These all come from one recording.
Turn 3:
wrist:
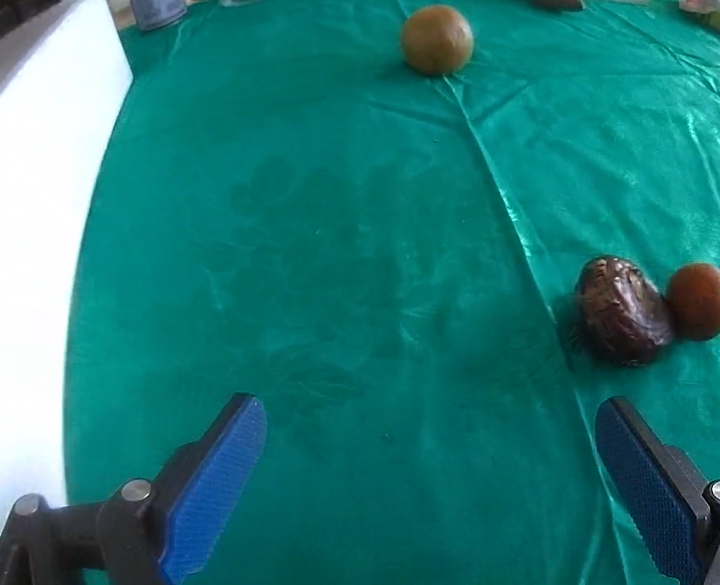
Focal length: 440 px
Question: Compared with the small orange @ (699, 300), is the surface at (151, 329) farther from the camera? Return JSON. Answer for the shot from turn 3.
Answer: {"estimate": true}

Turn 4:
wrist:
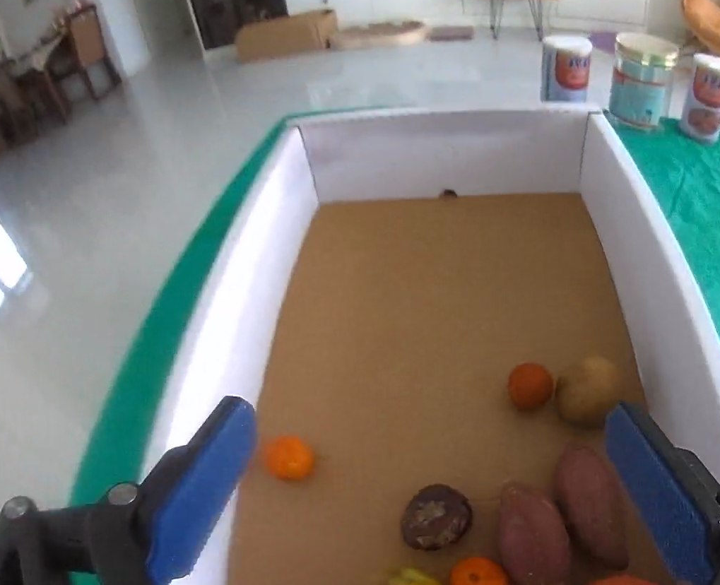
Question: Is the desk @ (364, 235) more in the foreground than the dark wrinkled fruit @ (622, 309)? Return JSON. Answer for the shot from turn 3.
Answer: {"estimate": false}

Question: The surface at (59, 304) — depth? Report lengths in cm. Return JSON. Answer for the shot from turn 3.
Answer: {"estimate_cm": 18.2}

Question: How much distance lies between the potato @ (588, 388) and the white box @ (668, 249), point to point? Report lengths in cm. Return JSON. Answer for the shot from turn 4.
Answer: {"estimate_cm": 10.4}

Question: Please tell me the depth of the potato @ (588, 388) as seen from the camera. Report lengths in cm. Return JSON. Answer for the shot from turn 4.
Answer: {"estimate_cm": 24.2}

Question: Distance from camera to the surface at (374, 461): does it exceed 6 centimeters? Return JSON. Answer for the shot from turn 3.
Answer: {"estimate": true}

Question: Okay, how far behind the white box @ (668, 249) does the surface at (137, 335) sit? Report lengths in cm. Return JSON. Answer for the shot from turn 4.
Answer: {"estimate_cm": 19.6}

